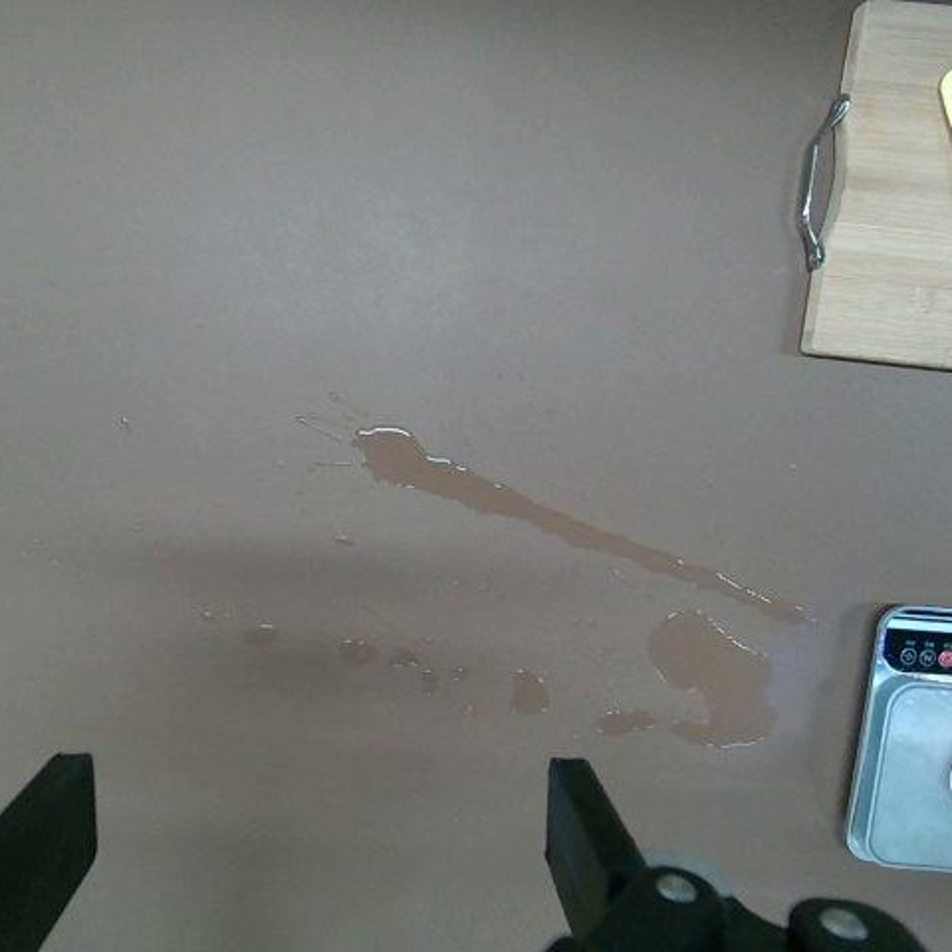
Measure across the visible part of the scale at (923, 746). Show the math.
Physical size ≈ 19.7 cm
Opposite edges: (923, 607), (923, 869)
Size in pixels = 869 - 607 = 262 px
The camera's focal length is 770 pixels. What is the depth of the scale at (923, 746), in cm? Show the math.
Distance = focal length * physical size / size in pixels = 770 * 19.7 / 262 = 57.9 cm
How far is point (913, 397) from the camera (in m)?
0.562
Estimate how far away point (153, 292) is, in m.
0.548
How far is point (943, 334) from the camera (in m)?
0.549
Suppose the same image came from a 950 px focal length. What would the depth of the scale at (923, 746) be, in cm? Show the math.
Distance = focal length * physical size / size in pixels = 950 * 19.7 / 262 = 71.4 cm
